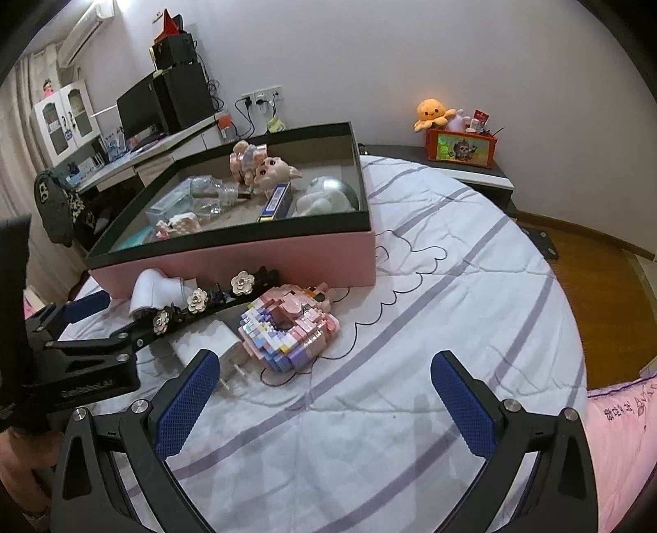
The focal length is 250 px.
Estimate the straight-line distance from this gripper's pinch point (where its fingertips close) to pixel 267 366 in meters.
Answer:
0.04

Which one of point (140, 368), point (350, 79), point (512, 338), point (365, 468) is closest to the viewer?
point (365, 468)

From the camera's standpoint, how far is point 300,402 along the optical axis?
0.13 meters

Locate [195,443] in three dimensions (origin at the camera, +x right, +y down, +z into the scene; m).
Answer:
(-0.076, 0.096, 0.113)

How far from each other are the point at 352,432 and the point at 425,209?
0.20 m

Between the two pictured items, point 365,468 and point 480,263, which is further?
point 480,263

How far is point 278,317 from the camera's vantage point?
14.5 centimetres

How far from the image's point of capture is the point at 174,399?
0.224 feet

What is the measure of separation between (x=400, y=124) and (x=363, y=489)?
138.8 centimetres

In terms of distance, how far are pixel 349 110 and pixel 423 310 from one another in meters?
1.29

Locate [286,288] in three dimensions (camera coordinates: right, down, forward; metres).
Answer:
(-0.023, 0.004, 0.158)

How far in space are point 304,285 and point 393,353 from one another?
0.251 ft

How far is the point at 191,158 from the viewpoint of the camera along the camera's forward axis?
0.33 meters

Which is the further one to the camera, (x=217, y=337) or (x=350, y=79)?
(x=350, y=79)

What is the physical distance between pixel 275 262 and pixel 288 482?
13.1cm

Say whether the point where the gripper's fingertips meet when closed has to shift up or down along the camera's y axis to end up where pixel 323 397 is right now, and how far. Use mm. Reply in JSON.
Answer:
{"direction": "down", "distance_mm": 26}

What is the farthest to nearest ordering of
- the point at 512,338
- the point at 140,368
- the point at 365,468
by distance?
the point at 140,368
the point at 512,338
the point at 365,468

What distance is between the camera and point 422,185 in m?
0.25

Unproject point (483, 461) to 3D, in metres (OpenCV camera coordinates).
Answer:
(0.080, 0.090, 0.084)

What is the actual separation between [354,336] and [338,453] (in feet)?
0.23

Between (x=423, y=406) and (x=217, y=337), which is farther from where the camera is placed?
(x=217, y=337)

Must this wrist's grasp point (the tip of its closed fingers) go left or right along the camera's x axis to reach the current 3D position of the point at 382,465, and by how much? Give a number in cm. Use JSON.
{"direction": "right", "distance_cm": 2.7}

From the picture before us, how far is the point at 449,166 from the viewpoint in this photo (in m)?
0.93

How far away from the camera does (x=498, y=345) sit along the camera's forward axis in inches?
4.91

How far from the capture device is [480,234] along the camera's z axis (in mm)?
189

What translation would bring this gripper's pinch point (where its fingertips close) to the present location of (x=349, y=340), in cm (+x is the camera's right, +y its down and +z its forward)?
(1.4, -0.1, 1.9)

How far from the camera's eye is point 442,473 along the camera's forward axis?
8.6 centimetres
